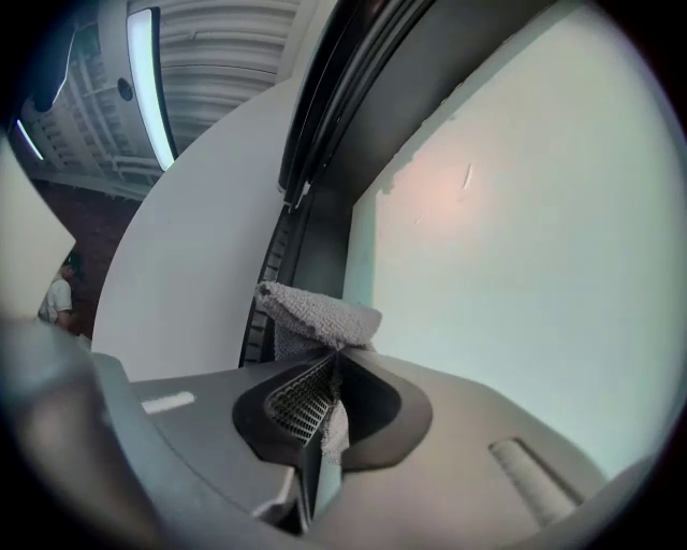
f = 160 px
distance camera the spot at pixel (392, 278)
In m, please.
~0.120 meters
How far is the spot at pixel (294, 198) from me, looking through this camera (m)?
~0.172 meters
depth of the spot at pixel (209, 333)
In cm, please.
~18.7 centimeters
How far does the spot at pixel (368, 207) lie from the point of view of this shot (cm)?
~18.4 centimeters
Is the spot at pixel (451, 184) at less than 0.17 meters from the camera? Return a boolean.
true
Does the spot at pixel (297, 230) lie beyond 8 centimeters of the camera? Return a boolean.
true
